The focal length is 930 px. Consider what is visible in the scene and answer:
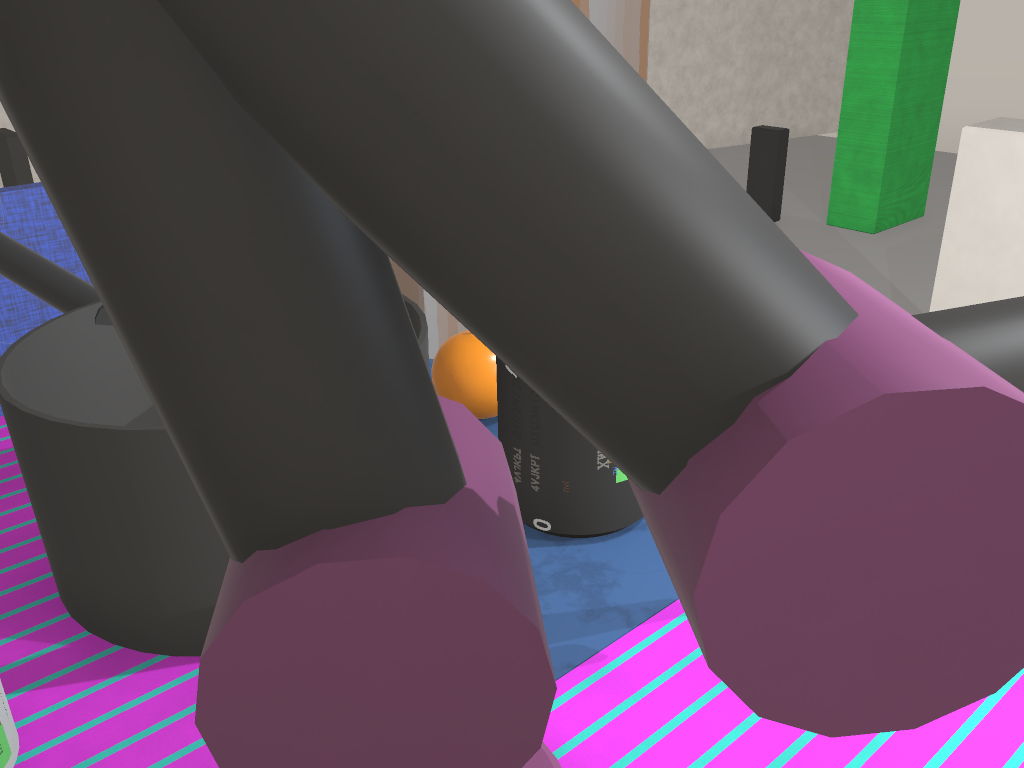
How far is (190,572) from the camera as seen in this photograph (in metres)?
0.391

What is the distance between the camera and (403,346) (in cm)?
21.6

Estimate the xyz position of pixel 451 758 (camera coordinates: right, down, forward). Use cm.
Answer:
(-1.5, 9.1, 22.5)

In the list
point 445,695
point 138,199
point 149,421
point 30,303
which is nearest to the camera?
point 138,199

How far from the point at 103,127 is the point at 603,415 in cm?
11.1

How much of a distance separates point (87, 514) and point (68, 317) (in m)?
0.143

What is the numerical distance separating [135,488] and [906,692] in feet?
0.969

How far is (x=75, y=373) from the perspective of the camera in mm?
492

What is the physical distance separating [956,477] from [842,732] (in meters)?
0.064

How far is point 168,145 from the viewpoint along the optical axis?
0.566 feet

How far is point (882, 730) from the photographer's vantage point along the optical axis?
7.87 inches

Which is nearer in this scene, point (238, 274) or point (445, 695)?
point (238, 274)

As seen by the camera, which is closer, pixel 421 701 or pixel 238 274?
pixel 238 274

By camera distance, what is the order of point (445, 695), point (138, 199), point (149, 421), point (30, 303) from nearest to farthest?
point (138, 199) → point (445, 695) → point (149, 421) → point (30, 303)

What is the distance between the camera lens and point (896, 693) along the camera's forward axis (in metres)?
0.196

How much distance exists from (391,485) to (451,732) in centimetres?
6.2

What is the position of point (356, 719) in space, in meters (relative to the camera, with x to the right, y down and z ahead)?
(-0.036, 0.079, 0.217)

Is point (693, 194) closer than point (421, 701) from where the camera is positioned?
Yes

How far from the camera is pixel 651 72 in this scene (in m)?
4.456

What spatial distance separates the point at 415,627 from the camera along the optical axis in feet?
0.682

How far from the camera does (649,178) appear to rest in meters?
0.174

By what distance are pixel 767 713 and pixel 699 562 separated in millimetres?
42

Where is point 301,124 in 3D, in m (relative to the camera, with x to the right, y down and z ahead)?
(-0.039, -0.048, 0.171)
